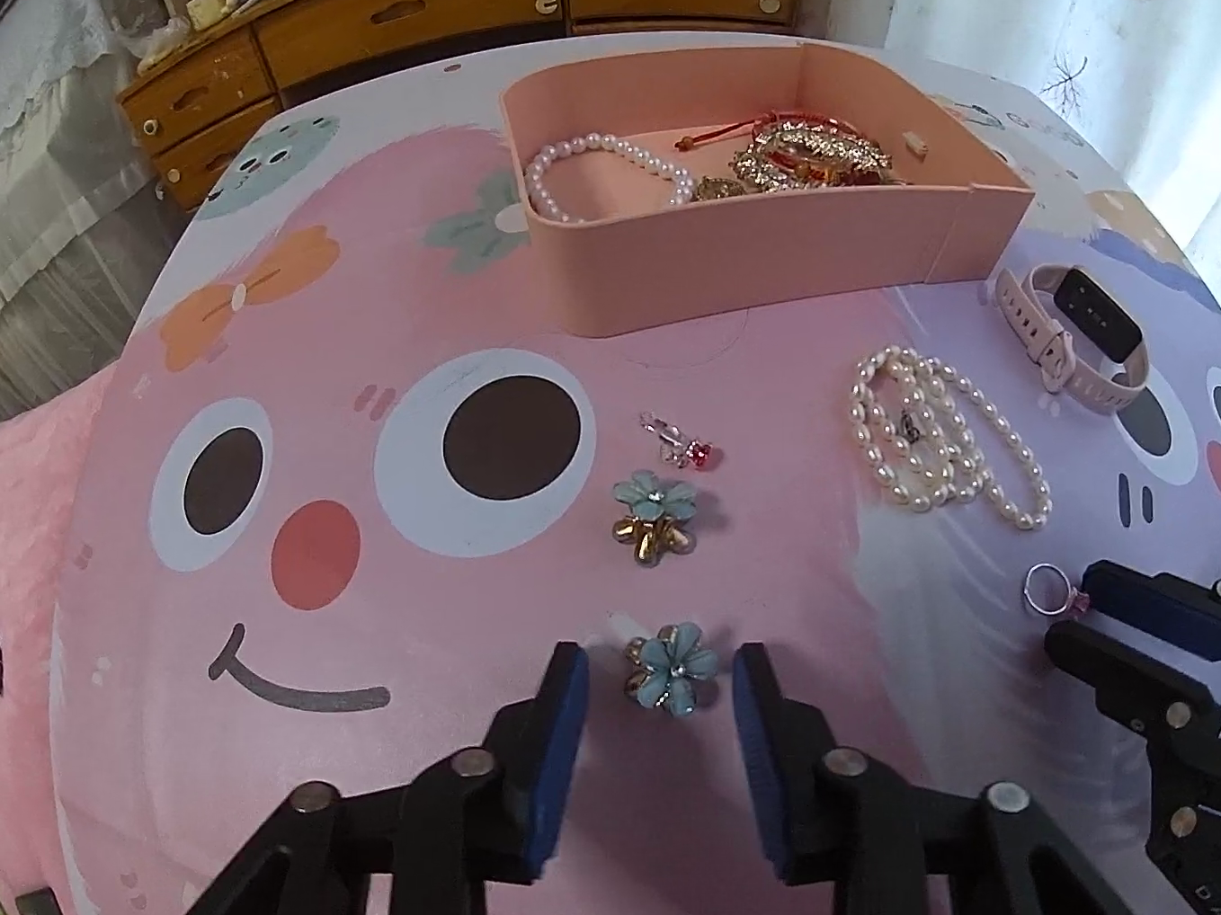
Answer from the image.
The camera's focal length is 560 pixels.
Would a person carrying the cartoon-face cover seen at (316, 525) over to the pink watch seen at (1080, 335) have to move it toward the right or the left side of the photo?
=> right
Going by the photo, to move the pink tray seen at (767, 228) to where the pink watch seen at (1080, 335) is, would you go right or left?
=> right
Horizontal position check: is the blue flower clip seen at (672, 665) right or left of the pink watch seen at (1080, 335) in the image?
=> left
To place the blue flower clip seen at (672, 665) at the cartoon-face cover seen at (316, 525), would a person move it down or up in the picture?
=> up
